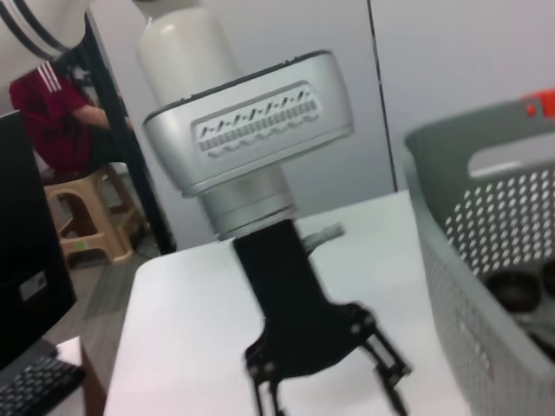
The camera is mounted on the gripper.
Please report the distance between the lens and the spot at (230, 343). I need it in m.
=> Maybe 0.544 metres.
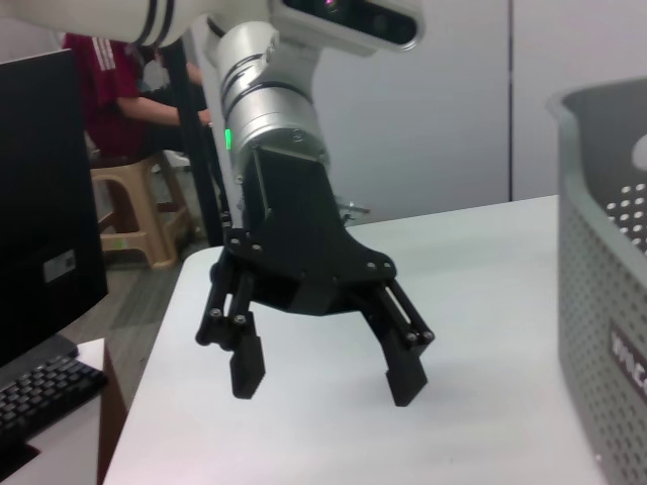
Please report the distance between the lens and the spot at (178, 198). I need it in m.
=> Maybe 2.611 metres.
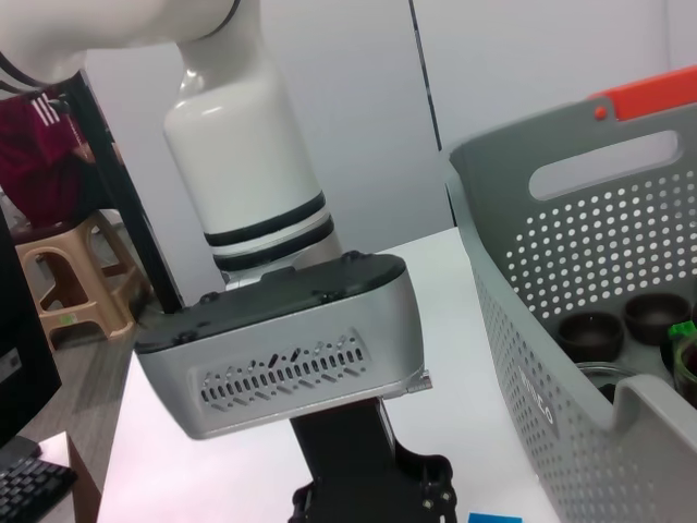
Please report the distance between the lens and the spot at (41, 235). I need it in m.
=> Maybe 2.246 metres.
